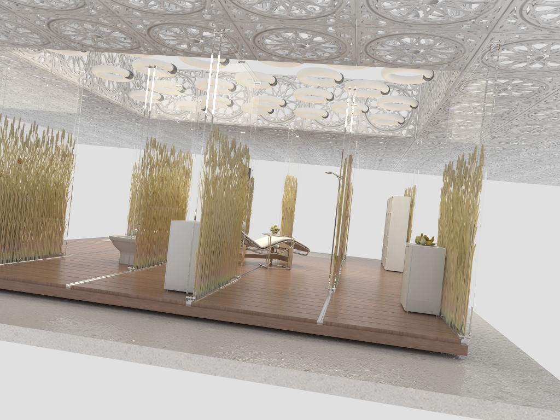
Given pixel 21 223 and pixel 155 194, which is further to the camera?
pixel 155 194

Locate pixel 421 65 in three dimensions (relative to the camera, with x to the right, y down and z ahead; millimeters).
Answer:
(1643, -1675, 5616)

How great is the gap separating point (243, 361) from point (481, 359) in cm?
218

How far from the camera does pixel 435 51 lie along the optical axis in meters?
5.13

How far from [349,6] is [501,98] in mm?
3419

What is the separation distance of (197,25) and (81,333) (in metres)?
3.25

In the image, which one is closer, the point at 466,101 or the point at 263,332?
the point at 263,332

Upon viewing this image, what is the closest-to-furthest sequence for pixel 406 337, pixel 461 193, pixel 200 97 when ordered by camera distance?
1. pixel 406 337
2. pixel 461 193
3. pixel 200 97

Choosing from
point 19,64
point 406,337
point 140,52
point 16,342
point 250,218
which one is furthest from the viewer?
point 250,218

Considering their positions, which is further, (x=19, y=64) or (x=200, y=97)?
(x=200, y=97)

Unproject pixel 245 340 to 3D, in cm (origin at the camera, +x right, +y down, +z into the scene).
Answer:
(-29, 109, 407)

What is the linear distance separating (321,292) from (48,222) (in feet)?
11.9

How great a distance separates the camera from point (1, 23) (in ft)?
18.6

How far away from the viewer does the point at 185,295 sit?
4905mm

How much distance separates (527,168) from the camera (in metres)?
13.2

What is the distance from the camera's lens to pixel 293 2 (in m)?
4.29

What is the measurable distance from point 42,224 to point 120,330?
9.61ft

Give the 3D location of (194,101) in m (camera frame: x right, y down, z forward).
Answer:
(-1.33, -1.69, 7.59)

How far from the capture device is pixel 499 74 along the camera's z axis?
5.66 m

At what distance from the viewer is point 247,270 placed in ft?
24.0

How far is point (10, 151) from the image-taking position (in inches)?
217

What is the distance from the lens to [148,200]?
20.7 feet

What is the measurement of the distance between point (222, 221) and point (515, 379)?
3.13 metres
